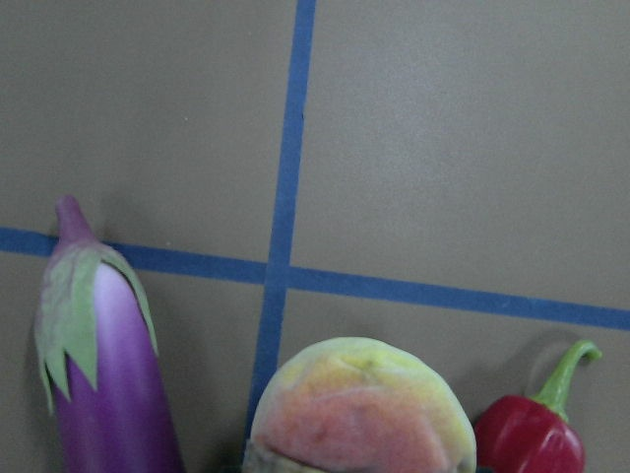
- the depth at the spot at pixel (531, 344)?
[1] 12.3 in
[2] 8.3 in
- [2]
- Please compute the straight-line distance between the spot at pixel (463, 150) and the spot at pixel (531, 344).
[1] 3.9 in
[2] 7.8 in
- [1]
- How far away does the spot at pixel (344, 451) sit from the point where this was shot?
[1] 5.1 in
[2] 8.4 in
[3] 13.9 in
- [1]
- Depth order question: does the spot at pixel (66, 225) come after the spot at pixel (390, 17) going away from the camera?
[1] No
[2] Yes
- [1]
